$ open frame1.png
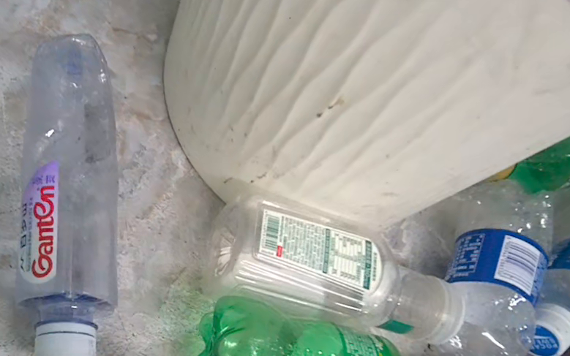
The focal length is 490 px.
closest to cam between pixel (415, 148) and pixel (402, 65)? pixel (402, 65)
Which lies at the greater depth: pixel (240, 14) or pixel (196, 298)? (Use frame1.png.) pixel (196, 298)
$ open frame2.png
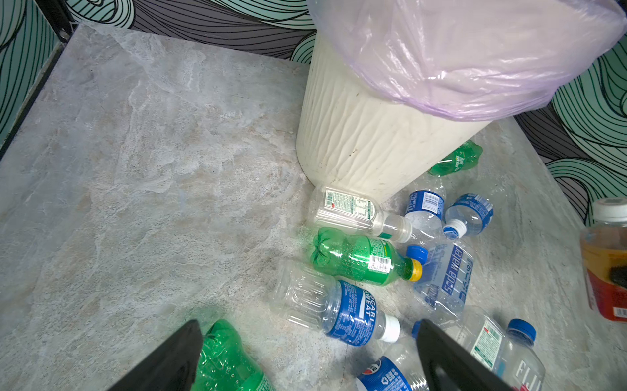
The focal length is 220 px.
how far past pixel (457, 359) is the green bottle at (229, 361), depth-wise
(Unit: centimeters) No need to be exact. approx. 14cm
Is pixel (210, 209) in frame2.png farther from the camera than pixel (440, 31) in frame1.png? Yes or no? yes
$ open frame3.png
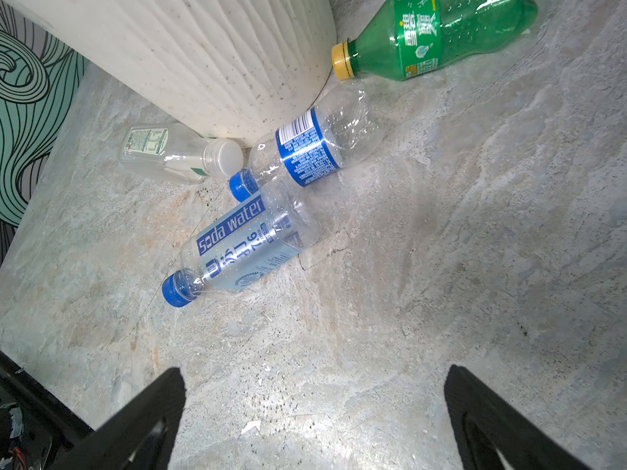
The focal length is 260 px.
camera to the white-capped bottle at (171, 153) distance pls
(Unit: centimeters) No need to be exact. approx. 29cm
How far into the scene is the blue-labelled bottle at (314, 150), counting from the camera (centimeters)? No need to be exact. approx. 22cm
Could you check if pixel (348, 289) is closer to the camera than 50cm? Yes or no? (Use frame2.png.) yes
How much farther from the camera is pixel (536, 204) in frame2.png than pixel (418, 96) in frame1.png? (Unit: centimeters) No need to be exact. 31cm
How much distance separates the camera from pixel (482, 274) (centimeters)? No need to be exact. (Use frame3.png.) approx. 20cm
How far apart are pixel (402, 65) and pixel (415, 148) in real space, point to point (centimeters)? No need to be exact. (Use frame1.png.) approx. 5cm
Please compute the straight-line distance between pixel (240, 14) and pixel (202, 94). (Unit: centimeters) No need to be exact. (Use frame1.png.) approx. 6cm
